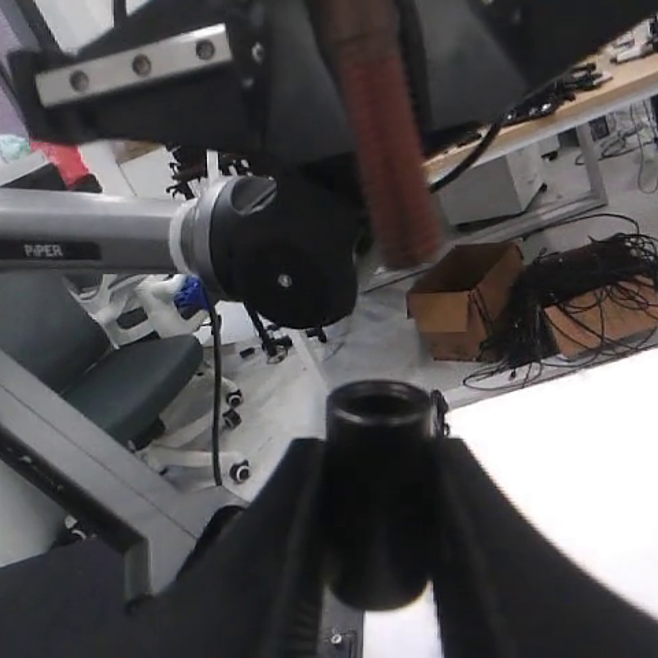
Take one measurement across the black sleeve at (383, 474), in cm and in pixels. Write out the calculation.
Real size ≈ 3.6 cm
Edge pixels: (379, 611), (387, 381)
Apparent size = √((387 - 379)² + (611 - 381)²) = 230 px
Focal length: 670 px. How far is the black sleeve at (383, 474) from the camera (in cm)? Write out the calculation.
Distance from the camera = focal length · real size / apparent size = 670 · 3.6 / 230 = 10.5 cm
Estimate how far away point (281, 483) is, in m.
0.096
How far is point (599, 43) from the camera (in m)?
0.153
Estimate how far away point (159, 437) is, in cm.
236.0
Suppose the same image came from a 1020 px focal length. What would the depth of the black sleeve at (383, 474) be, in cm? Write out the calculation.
Distance from the camera = focal length · real size / apparent size = 1020 · 3.6 / 230 = 16.0 cm
